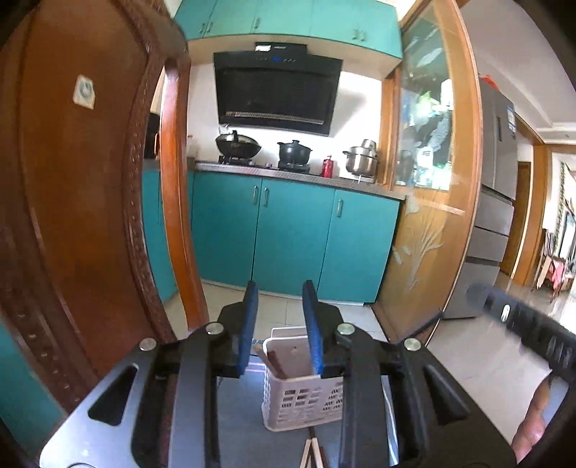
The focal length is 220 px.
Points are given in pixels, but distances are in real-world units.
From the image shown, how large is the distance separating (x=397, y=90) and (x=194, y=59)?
5.724 feet

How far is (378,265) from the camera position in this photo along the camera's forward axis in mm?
1351

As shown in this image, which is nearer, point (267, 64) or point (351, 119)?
point (267, 64)

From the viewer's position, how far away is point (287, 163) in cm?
144.1

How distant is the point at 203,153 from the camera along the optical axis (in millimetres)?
1652

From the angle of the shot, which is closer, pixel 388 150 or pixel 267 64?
pixel 267 64

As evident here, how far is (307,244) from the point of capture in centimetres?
133.1

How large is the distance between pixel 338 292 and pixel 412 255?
55.8cm

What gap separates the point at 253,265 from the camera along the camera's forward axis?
137.7cm

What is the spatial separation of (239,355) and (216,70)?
1755mm

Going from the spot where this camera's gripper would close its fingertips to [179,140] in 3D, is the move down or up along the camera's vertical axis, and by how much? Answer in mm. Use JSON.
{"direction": "up", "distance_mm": 163}

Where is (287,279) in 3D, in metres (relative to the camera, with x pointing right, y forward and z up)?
(0.054, 1.396, -0.299)

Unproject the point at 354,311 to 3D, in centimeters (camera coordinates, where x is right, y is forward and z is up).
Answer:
(51.5, 138.3, -53.5)

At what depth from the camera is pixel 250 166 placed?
127.3 centimetres

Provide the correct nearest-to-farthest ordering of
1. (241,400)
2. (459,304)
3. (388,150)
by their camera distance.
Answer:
(241,400), (459,304), (388,150)

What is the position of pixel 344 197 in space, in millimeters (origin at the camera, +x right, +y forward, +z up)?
(386, 1250, 210)

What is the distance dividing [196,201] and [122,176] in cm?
118.6

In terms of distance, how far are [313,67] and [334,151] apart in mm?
706

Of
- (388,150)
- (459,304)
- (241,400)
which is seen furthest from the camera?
(388,150)

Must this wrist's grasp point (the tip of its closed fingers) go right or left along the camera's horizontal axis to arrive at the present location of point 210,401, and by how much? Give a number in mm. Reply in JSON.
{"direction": "left", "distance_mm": 19}

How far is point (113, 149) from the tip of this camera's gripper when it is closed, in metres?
0.18

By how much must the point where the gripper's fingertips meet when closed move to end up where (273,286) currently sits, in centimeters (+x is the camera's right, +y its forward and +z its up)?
(-3.2, 128.2, -31.6)

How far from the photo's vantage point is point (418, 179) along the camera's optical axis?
108.2 centimetres

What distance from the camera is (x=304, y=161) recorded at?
1.44 metres

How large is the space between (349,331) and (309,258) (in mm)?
1295

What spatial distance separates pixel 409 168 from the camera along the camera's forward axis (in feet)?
3.95

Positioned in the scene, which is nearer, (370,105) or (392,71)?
(392,71)
